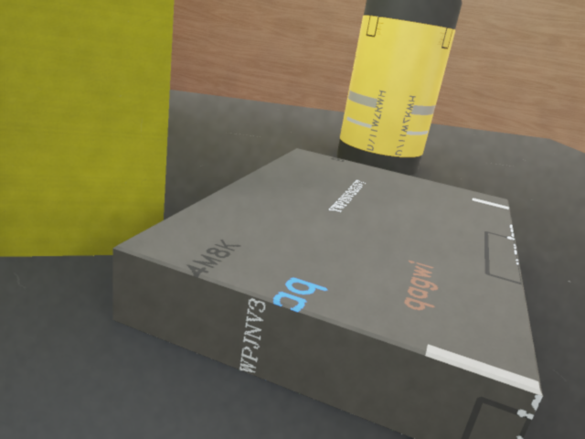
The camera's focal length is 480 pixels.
Operator: How far does the box at (347, 294) sit from the point at (313, 159)? No need to be exact. Write numbers in words.
Robot: fourteen centimetres
Operator: How far back from the lens is the box at (347, 294)? No need to be exact. Write numbers in words.
Robot: fourteen centimetres
Operator: What is the distance between the camera and the point at (148, 19)? No need to be exact. Write numbers in words.
Robot: sixteen centimetres
